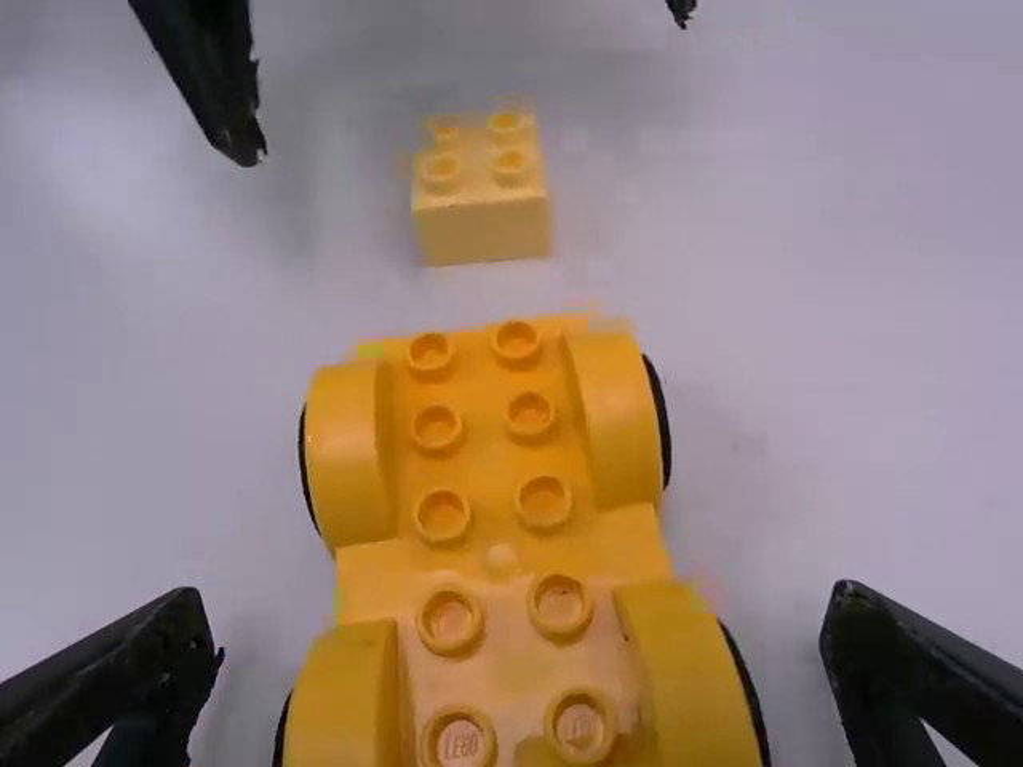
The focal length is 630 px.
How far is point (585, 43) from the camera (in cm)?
22.0
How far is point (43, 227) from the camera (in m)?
0.182
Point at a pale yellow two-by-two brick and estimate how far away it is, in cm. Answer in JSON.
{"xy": [481, 210], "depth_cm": 14.6}
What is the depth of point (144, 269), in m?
0.169
